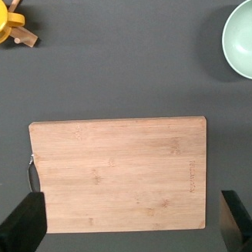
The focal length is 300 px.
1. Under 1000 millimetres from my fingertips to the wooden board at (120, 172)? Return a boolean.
True
